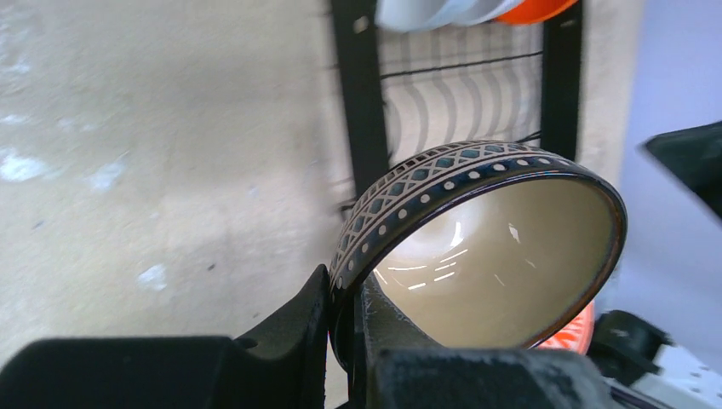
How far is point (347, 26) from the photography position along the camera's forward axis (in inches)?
9.45

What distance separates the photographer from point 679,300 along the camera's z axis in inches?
26.68

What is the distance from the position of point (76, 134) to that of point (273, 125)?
0.12 metres

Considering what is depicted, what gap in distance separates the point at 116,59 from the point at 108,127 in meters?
0.04

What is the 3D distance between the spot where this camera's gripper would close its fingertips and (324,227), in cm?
16.3

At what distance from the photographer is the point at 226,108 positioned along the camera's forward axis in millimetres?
243

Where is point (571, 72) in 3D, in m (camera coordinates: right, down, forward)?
(0.227, -0.151, 0.402)

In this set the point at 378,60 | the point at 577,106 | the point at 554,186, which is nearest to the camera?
the point at 554,186

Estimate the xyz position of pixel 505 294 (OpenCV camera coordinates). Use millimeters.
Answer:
(64, 40, 168)

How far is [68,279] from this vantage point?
20.8 centimetres

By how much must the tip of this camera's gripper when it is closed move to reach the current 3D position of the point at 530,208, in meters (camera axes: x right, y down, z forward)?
(0.075, -0.025, 0.002)

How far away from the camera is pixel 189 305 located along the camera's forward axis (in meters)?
0.25

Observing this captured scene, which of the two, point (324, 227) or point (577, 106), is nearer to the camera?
point (324, 227)

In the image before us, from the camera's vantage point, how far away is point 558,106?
16.42 inches

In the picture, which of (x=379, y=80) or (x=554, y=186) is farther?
(x=379, y=80)

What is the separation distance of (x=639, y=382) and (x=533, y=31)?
44.1 centimetres

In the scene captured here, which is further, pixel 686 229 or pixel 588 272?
pixel 686 229

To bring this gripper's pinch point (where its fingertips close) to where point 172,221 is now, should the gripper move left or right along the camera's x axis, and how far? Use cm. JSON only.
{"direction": "left", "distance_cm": 11.8}

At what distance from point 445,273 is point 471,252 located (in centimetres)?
1.5

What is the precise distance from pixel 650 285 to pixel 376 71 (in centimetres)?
76.8

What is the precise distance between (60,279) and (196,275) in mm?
73

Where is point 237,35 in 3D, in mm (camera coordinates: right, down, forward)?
(-85, -113, 238)

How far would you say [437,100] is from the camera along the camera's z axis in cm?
35.7

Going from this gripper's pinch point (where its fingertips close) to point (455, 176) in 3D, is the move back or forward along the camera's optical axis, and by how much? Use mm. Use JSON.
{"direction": "back", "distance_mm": 45}

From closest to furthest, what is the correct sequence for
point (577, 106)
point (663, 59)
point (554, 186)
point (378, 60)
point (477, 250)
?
point (554, 186)
point (477, 250)
point (378, 60)
point (577, 106)
point (663, 59)

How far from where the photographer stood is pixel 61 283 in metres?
0.21

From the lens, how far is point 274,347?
0.226 feet
